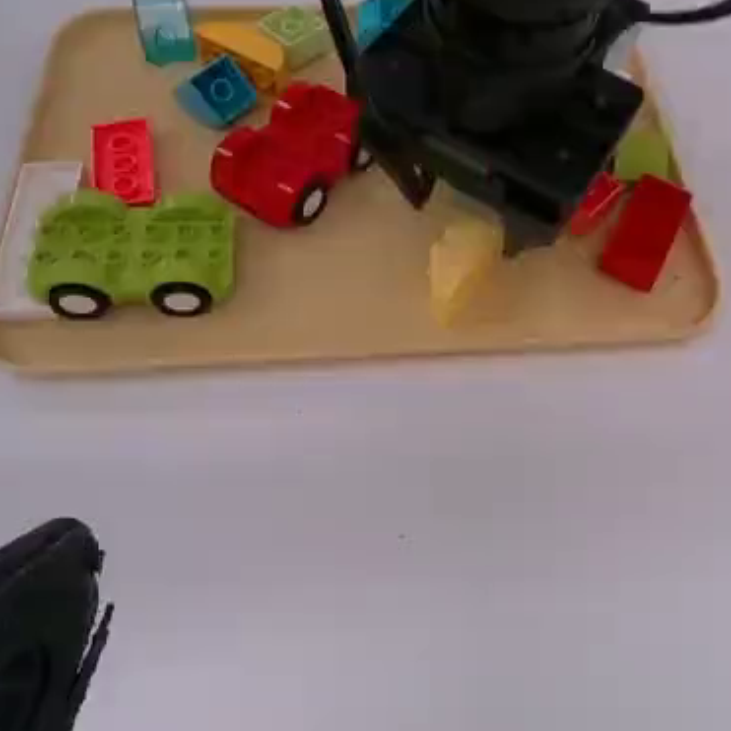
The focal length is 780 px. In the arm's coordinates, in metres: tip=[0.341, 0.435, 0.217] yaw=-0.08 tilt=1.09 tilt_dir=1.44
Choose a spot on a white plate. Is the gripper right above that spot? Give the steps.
White plate: at (14, 251)
Where the gripper would land: below the picture
Offset right in the picture ≈ -0.212 m
Offset up in the picture ≈ 0.214 m
Picture right, in the arm's axes = (cos(yaw), sin(yaw)) = (cos(-0.08), sin(-0.08)) = (0.997, -0.080)
Picture up, in the arm's axes = (-sin(yaw), cos(yaw)) = (0.080, 0.997)
Move = offset right × picture right + offset up × picture up = -0.212 × (0.997, -0.080) + 0.214 × (0.080, 0.997) = (-0.194, 0.230) m
Target = tip + move = (0.341, 0.435) + (-0.194, 0.230) = (0.147, 0.665) m
Length of the move = √((-0.194)² + 0.230²) = 0.301 m
Lined up (within 0.02 m)? 0.301 ≥ 0.02, so no
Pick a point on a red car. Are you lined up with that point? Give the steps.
Red car: at (294, 150)
Where the gripper would land: below the picture
Offset right in the picture ≈ -0.076 m
Offset up in the picture ≈ 0.279 m
Picture right, in the arm's axes = (cos(yaw), sin(yaw)) = (cos(-0.08), sin(-0.08)) = (0.997, -0.080)
Picture up, in the arm's axes = (-sin(yaw), cos(yaw)) = (0.080, 0.997)
Move = offset right × picture right + offset up × picture up = -0.076 × (0.997, -0.080) + 0.279 × (0.080, 0.997) = (-0.053, 0.284) m
Target = tip + move = (0.341, 0.435) + (-0.053, 0.284) = (0.288, 0.719) m
Length of the move = √((-0.053)² + 0.284²) = 0.289 m
Lined up (within 0.02 m)? 0.289 ≥ 0.02, so no
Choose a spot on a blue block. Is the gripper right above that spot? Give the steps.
Blue block: at (215, 91)
Where the gripper would land: below the picture
Offset right in the picture ≈ -0.130 m
Offset up in the picture ≈ 0.333 m
Picture right, in the arm's axes = (cos(yaw), sin(yaw)) = (cos(-0.08), sin(-0.08)) = (0.997, -0.080)
Picture up, in the arm's axes = (-sin(yaw), cos(yaw)) = (0.080, 0.997)
Move = offset right × picture right + offset up × picture up = -0.130 × (0.997, -0.080) + 0.333 × (0.080, 0.997) = (-0.103, 0.342) m
Target = tip + move = (0.341, 0.435) + (-0.103, 0.342) = (0.238, 0.777) m
Length of the move = √((-0.103)² + 0.342²) = 0.357 m
Lined up (within 0.02 m)? 0.357 ≥ 0.02, so no
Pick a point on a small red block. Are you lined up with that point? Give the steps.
Small red block: at (123, 162)
Where the gripper would land: below the picture
Offset right in the picture ≈ -0.173 m
Offset up in the picture ≈ 0.278 m
Picture right, in the arm's axes = (cos(yaw), sin(yaw)) = (cos(-0.08), sin(-0.08)) = (0.997, -0.080)
Picture up, in the arm's axes = (-sin(yaw), cos(yaw)) = (0.080, 0.997)
Move = offset right × picture right + offset up × picture up = -0.173 × (0.997, -0.080) + 0.278 × (0.080, 0.997) = (-0.150, 0.291) m
Target = tip + move = (0.341, 0.435) + (-0.150, 0.291) = (0.191, 0.726) m
Length of the move = √((-0.150)² + 0.291²) = 0.327 m
Lined up (within 0.02 m)? 0.327 ≥ 0.02, so no
